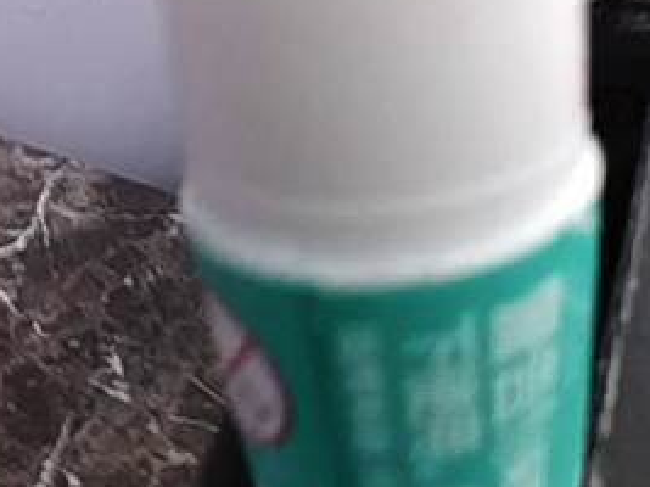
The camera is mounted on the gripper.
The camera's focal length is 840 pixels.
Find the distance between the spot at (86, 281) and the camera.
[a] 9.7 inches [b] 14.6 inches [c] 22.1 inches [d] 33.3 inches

[c] 22.1 inches

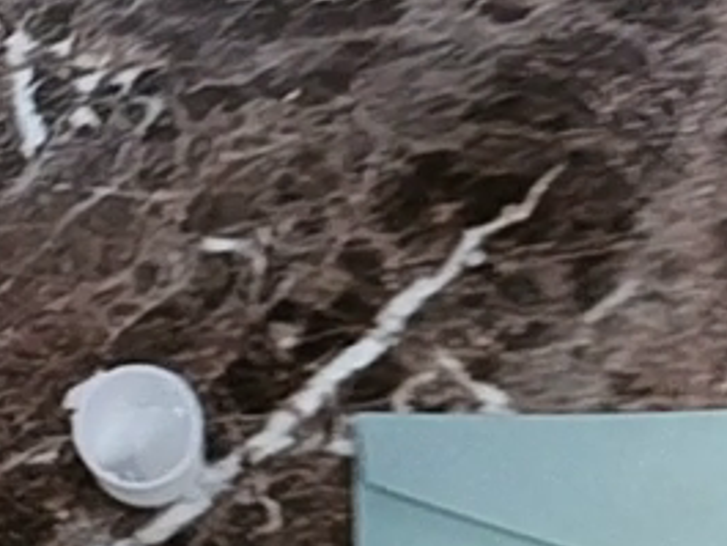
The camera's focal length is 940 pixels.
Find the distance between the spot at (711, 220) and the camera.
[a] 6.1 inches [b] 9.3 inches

[b] 9.3 inches

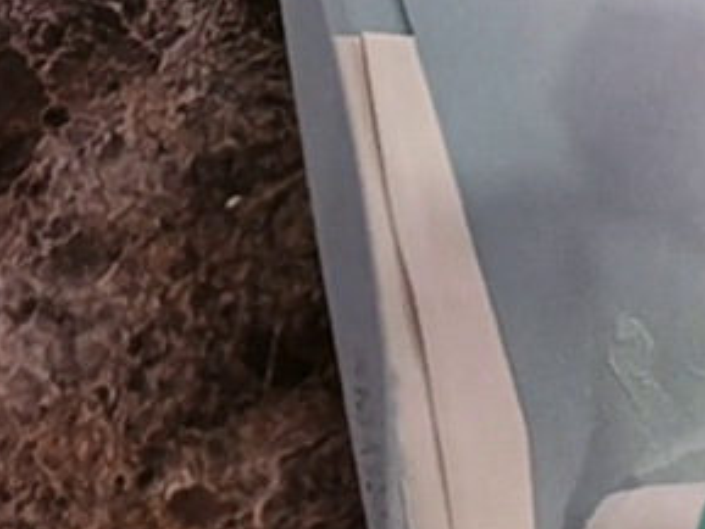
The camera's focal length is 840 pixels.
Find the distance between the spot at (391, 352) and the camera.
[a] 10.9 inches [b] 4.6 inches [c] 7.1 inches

[b] 4.6 inches

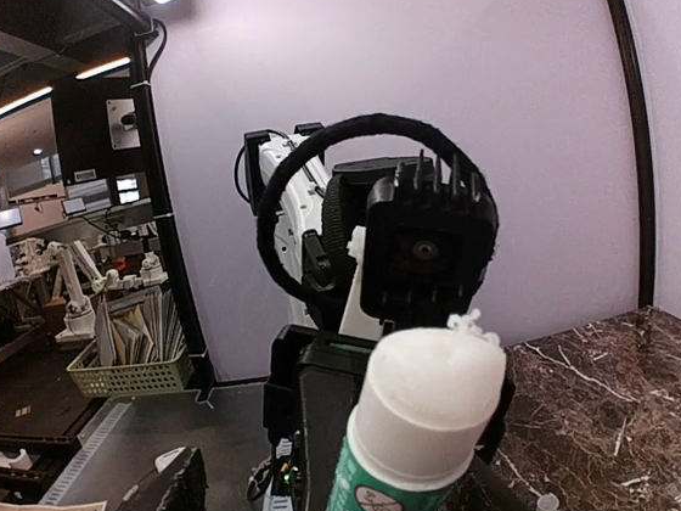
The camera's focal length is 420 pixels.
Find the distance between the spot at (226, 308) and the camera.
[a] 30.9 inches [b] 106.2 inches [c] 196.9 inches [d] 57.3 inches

[a] 30.9 inches

